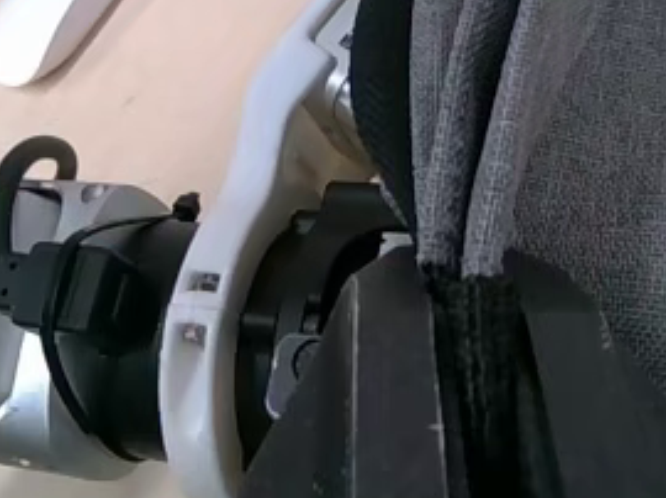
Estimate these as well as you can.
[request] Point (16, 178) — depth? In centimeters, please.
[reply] 20.0 cm
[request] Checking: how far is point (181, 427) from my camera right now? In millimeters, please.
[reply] 164 mm
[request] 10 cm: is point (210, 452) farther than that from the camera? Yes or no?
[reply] yes
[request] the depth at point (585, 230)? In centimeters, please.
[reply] 10.6 cm
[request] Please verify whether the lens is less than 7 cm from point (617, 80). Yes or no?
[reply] no
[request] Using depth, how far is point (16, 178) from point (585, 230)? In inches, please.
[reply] 5.2 in
